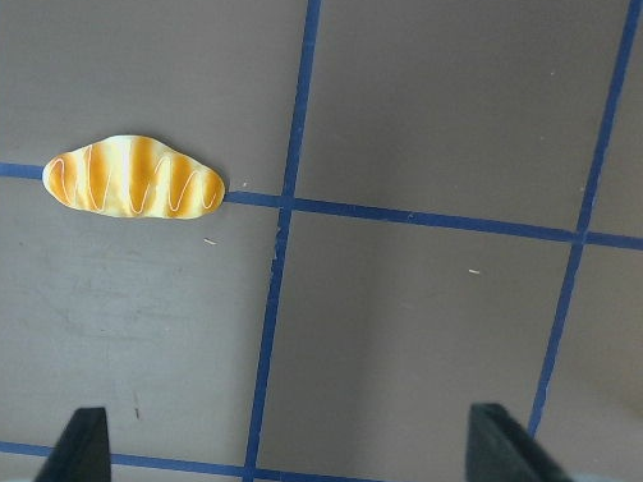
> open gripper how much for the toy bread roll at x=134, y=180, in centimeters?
Close to 5.9 centimeters.
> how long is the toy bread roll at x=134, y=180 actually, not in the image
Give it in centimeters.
Somewhere around 13.6 centimeters.
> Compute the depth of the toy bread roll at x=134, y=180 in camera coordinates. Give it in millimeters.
Depth: 440 millimeters.
